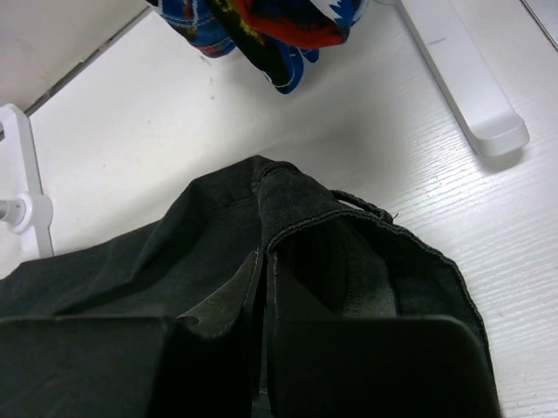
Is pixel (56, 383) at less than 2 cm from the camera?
no
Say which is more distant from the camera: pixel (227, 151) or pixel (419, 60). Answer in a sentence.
Seen from the camera, of pixel (227, 151) and pixel (419, 60) the further one is pixel (227, 151).
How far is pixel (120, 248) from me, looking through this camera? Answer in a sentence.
The z-distance from the camera to pixel (120, 248) is 36.7 cm.
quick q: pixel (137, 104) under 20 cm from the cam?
no
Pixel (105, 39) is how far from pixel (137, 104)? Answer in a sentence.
The estimated distance from pixel (105, 39) to pixel (137, 104) is 14.8 cm.
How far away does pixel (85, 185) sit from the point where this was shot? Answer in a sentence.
Along the camera's viewing axis, pixel (85, 185) is 45.1 cm out.
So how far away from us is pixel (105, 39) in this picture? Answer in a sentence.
The camera is separated from pixel (105, 39) by 49.1 cm.
